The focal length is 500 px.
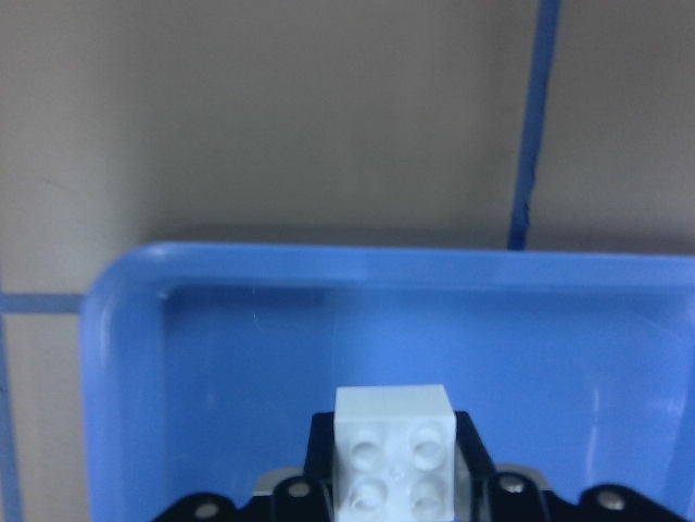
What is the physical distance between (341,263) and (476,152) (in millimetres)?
81

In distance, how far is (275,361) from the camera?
9.71 inches

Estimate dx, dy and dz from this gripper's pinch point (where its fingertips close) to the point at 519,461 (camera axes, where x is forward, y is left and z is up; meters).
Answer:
(0.111, -0.079, -0.049)

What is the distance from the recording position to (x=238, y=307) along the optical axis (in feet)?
0.785

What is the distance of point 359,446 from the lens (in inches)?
5.36

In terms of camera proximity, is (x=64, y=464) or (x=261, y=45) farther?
(x=64, y=464)

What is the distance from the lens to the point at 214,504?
10.8 cm

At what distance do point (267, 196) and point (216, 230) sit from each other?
28mm

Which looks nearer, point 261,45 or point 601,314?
point 261,45

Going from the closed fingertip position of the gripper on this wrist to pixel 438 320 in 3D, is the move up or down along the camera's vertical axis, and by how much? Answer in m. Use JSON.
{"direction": "up", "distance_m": 0.029}

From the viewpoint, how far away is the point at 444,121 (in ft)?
0.754

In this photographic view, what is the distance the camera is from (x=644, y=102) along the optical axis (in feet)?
0.773

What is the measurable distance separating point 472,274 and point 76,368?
0.636ft

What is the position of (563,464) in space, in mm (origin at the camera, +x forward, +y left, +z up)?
(274, -116, -110)

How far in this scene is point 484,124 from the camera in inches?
9.12

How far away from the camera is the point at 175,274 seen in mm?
234

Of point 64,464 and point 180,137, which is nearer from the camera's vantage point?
point 180,137

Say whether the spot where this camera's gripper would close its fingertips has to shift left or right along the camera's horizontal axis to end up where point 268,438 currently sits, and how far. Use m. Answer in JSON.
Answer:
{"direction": "left", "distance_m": 0.054}

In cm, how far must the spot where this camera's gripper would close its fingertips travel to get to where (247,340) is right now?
10.6

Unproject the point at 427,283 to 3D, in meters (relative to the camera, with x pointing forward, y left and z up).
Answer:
(0.243, -0.037, -0.010)

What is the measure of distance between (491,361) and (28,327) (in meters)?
0.223

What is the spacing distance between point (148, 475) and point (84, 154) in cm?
15.8

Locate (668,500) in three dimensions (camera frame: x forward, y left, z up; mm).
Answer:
(286, -182, -136)

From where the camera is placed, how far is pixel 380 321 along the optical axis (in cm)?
24.6

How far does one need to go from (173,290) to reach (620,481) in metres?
0.261
